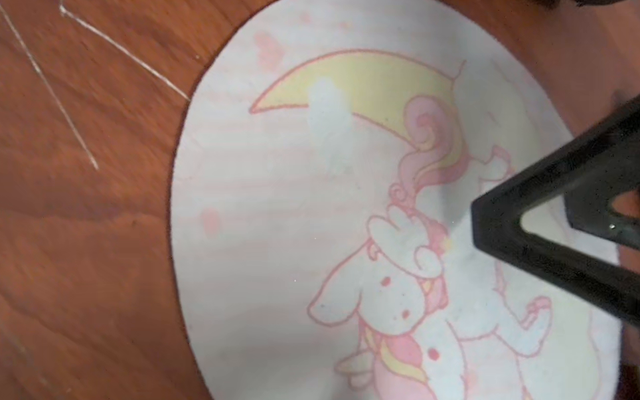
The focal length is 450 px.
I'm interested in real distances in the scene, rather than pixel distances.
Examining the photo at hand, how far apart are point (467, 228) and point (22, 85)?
0.473 feet

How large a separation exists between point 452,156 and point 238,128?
0.269 feet

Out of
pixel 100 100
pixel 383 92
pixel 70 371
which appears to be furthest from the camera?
pixel 383 92

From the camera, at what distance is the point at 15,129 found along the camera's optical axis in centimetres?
10.6

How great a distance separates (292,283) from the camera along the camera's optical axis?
128 millimetres

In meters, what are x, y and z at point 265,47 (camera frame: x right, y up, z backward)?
(-0.018, 0.045, -0.145)

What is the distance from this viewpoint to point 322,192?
0.141 meters

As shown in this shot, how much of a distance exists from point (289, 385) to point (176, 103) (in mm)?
81

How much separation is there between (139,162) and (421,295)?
9.5 centimetres

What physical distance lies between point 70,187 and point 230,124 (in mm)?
47

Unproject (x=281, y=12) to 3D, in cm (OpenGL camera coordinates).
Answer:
(-1.4, 5.8, -15.2)

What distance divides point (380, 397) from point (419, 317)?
1.06 inches

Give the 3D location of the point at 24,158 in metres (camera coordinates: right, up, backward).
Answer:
(-0.074, 0.010, -0.106)

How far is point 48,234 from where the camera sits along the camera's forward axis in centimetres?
10.3

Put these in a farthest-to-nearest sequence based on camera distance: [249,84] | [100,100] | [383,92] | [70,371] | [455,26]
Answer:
[455,26]
[383,92]
[249,84]
[100,100]
[70,371]

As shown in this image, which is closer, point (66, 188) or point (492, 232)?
point (66, 188)

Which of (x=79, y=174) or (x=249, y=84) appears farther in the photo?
(x=249, y=84)

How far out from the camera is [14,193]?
102mm

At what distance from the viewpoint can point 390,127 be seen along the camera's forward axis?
0.161 metres

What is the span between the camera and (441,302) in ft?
0.492

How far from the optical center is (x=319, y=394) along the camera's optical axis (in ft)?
0.404

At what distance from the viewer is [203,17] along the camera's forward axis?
0.139 metres

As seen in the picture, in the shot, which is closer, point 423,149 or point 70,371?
point 70,371
